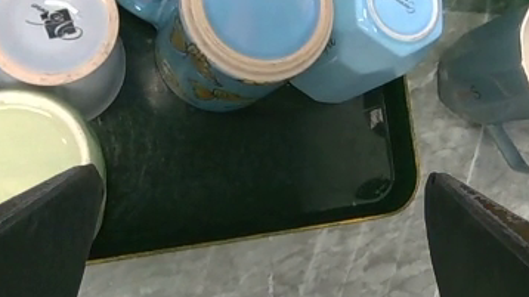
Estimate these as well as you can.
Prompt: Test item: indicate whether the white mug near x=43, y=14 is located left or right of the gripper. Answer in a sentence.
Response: For the white mug near x=43, y=14, it's left.

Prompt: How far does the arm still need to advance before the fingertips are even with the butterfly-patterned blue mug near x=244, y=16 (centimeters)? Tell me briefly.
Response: 14.3 cm.

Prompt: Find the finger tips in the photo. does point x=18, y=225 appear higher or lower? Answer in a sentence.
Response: Point x=18, y=225 is lower in the photo.

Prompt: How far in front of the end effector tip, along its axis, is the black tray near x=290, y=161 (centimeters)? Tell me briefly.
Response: 15.7 cm more.

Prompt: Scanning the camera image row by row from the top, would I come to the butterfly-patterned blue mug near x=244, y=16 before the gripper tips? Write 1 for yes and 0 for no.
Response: 1.

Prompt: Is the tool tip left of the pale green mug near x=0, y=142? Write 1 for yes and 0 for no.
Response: 0

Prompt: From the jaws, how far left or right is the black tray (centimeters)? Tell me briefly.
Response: From here, 0.9 cm to the right.

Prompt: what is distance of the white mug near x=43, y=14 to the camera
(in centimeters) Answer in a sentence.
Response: I'd say 28.9 cm.

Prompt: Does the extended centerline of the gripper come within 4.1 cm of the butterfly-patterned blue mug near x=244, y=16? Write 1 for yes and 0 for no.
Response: 0

